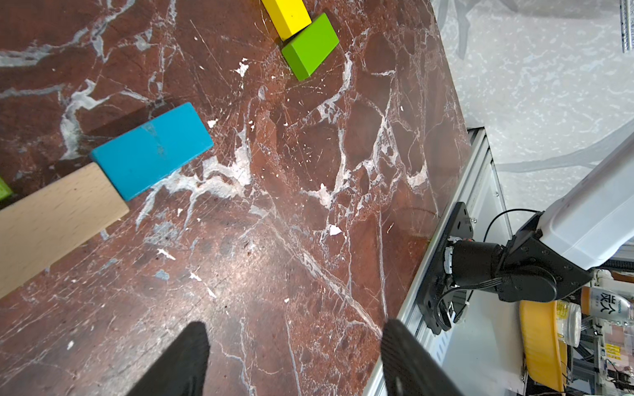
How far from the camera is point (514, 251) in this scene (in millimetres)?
360

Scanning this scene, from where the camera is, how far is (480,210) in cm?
57.4

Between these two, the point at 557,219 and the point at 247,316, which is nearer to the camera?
the point at 247,316

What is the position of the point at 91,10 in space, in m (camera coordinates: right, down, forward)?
(-0.125, -0.097, 0.138)

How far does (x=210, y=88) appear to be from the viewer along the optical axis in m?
0.187

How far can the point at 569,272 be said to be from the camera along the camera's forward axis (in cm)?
33.4

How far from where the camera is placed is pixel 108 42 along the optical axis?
144mm

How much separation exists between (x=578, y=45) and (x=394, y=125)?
362 millimetres

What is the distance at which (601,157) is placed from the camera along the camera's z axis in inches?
21.57

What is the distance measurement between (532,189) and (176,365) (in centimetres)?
76.9

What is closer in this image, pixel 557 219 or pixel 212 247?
pixel 212 247

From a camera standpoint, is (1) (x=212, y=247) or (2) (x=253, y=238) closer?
(1) (x=212, y=247)

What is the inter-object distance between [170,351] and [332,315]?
0.701ft

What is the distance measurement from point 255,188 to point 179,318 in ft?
0.312

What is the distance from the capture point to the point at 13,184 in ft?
0.389

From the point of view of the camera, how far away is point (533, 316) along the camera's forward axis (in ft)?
2.293

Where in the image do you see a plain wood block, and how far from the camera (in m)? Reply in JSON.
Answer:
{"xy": [32, 231], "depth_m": 0.114}

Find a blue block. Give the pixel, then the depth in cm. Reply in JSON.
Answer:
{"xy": [152, 149], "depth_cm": 14.8}

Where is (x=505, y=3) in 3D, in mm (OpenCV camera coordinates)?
(318, -310, 480)
